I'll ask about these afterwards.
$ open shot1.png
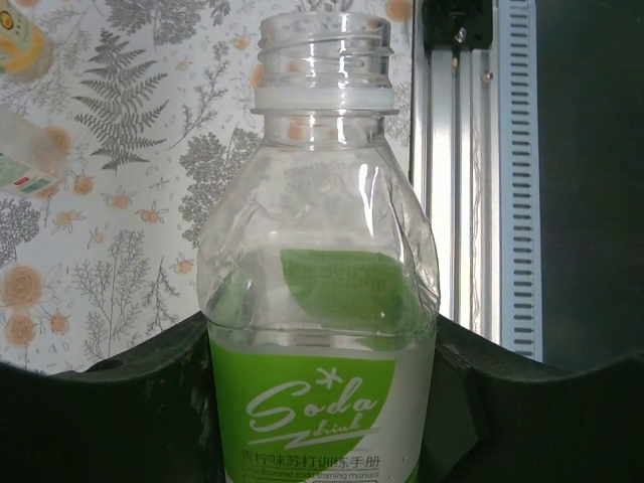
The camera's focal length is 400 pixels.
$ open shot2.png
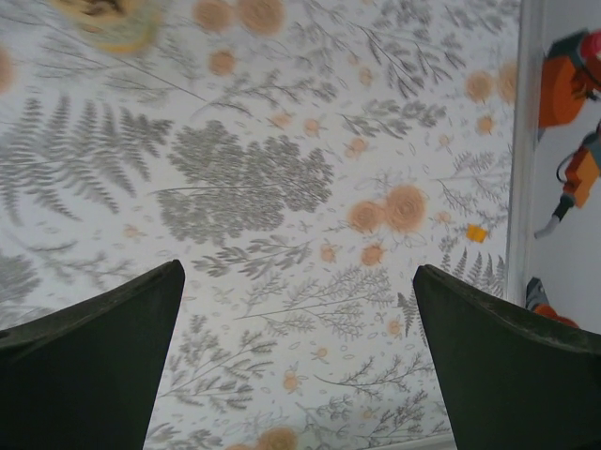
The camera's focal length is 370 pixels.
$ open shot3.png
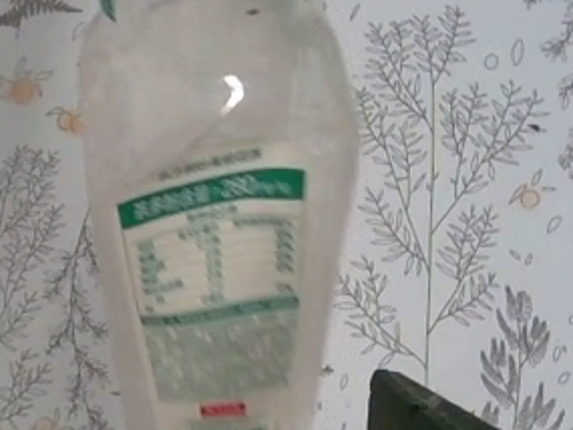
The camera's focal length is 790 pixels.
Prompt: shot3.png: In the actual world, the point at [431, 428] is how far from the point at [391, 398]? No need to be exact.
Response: 2 centimetres

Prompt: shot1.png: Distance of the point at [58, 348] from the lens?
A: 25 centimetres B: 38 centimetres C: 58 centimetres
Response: B

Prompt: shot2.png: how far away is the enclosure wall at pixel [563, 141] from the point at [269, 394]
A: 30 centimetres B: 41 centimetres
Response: B

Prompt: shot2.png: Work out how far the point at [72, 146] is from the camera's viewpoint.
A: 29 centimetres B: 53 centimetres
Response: A

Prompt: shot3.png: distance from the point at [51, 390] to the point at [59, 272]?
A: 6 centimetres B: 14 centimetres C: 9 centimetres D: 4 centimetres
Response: A

